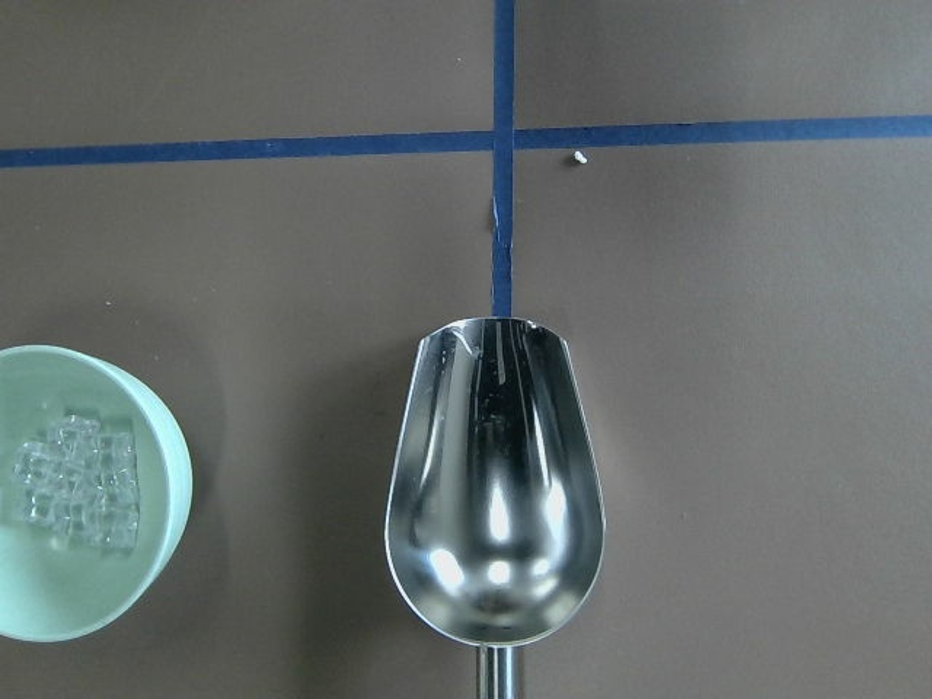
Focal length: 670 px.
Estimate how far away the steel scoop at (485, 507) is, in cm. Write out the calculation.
True span ≈ 9.9 cm
Edge pixels: (386, 507), (603, 507)
Span in the image = 603 - 386 = 217 px
Distance = focal length * true span / span in the image = 670 * 9.9 / 217 = 30.6 cm
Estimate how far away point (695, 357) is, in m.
0.327
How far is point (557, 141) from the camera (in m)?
0.336
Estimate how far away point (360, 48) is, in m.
0.348
